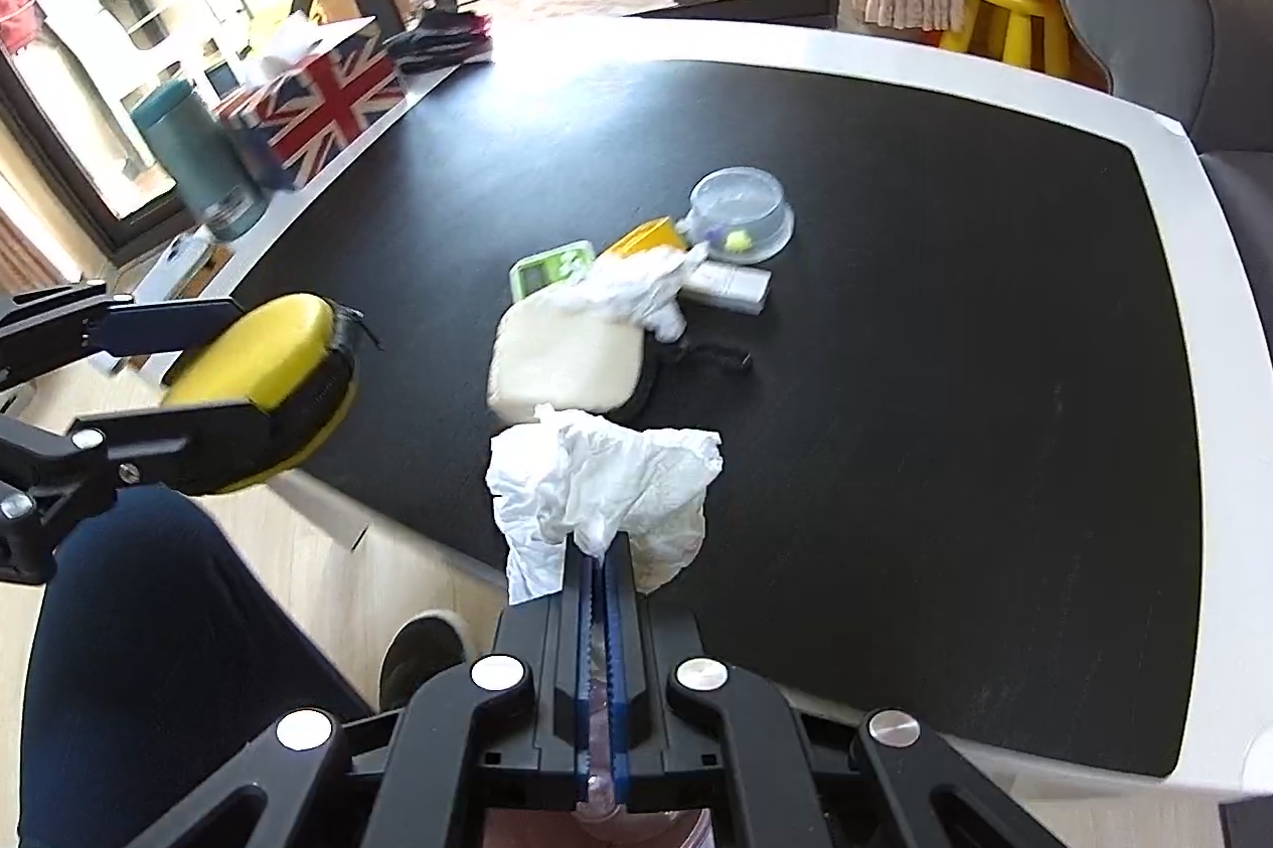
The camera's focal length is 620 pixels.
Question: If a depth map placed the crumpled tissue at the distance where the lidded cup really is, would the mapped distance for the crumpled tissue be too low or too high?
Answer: too high

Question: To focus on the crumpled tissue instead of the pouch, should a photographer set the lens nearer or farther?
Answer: nearer

